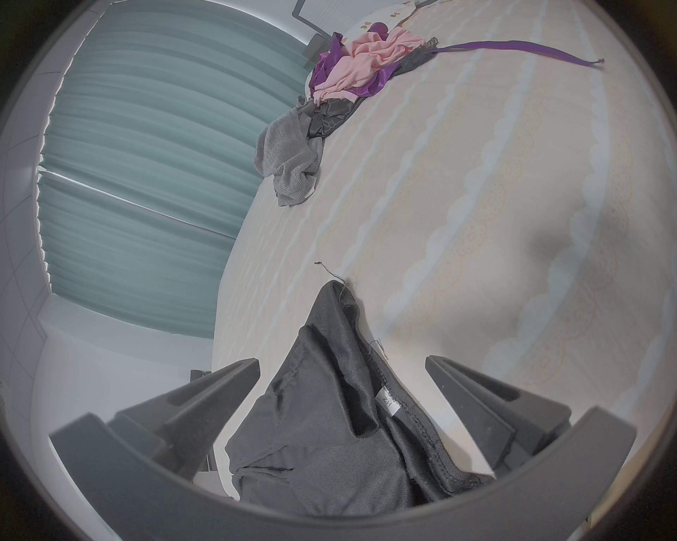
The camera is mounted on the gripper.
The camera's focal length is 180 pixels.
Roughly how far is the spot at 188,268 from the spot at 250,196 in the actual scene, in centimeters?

94.8 cm

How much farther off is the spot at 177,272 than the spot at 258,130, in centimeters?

32.9 cm

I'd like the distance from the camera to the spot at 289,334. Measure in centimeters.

24.5 cm

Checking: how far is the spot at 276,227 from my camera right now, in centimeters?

42.4 cm

